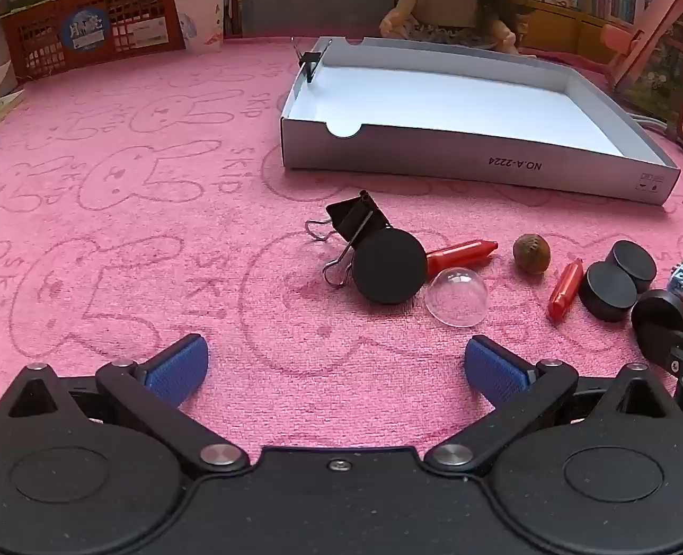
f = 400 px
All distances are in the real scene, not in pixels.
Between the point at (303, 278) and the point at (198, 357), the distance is 6.7 cm.
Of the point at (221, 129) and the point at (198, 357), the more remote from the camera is the point at (221, 129).
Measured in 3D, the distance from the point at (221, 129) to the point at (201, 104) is 6.7 cm.
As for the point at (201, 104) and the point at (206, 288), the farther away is the point at (201, 104).
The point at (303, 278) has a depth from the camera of 18.8 cm.
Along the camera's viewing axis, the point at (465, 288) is 18.4 cm out.
